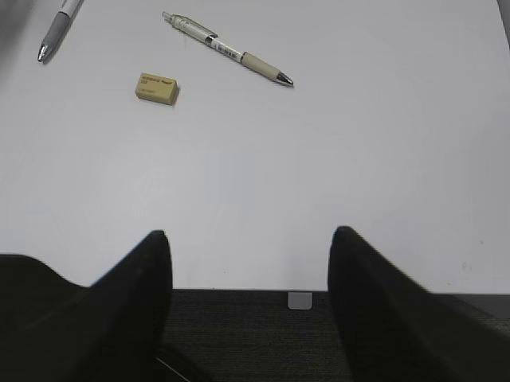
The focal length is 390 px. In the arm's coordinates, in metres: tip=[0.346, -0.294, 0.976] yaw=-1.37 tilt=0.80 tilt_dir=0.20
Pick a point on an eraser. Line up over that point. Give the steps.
Eraser: pixel (153, 87)
Spot straight below the gripper: (247, 320)
Gap right in the image: about -0.082 m
Gap up in the image: about 0.182 m
Image right, in the arm's axes = (cos(yaw), sin(yaw)) = (cos(-1.37), sin(-1.37)) = (0.199, -0.980)
Image up, in the arm's axes = (-sin(yaw), cos(yaw)) = (0.980, 0.199)
Move = gap right * image right + gap up * image up = -0.082 * (0.199, -0.980) + 0.182 * (0.980, 0.199) = (0.162, 0.117) m
Goal = tip + move = (0.346, -0.294) + (0.162, 0.117) = (0.508, -0.177) m
Length of the move = sqrt(0.162^2 + 0.117^2) = 0.200 m
Lined up before the move (within 0.02 m)? 0.200 >= 0.02, so no
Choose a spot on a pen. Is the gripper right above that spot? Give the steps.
Pen: pixel (181, 23)
Spot straight below the gripper: (247, 320)
Gap right in the image: about -0.062 m
Gap up in the image: about 0.256 m
Image right, in the arm's axes = (cos(yaw), sin(yaw)) = (cos(-1.37), sin(-1.37)) = (0.199, -0.980)
Image up, in the arm's axes = (-sin(yaw), cos(yaw)) = (0.980, 0.199)
Move = gap right * image right + gap up * image up = -0.062 * (0.199, -0.980) + 0.256 * (0.980, 0.199) = (0.239, 0.112) m
Goal = tip + move = (0.346, -0.294) + (0.239, 0.112) = (0.585, -0.182) m
Length of the move = sqrt(0.239^2 + 0.112^2) = 0.264 m
Lined up (within 0.02 m)? 0.264 >= 0.02, so no
